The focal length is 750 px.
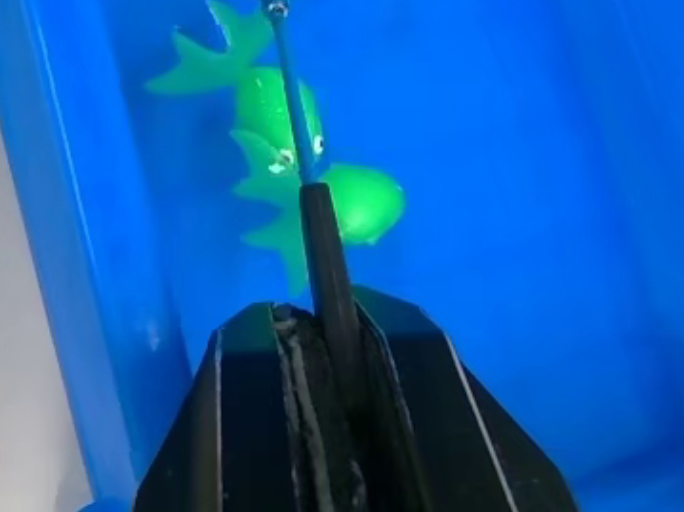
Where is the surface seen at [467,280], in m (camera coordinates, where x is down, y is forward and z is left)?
(0.006, 0.192, -0.031)

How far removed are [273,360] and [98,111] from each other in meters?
0.046

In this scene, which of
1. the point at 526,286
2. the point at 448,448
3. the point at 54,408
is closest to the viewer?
the point at 448,448

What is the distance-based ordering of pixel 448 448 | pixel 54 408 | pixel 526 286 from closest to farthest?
pixel 448 448 < pixel 54 408 < pixel 526 286

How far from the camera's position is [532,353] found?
0.199 meters

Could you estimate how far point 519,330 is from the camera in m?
0.199

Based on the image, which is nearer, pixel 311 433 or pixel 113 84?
pixel 311 433

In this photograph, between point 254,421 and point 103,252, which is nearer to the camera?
point 254,421

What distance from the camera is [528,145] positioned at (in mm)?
214

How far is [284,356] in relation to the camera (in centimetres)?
7.6

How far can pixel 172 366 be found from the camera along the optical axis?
3.68 inches

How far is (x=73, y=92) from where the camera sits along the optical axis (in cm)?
9.5

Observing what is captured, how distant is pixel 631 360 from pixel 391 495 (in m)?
0.171

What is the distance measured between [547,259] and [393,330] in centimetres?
14.1

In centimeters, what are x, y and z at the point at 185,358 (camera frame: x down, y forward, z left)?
(1.3, 9.5, 2.0)

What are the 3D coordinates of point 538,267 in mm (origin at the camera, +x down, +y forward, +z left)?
(3, 206, -51)

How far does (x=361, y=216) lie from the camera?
0.164 m

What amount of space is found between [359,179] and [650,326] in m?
0.106

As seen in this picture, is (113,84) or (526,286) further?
(526,286)

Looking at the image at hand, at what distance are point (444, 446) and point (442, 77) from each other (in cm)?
15.4

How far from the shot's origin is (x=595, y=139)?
22.7 centimetres

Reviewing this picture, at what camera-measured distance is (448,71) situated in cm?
20.4

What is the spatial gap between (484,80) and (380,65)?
3.4 centimetres
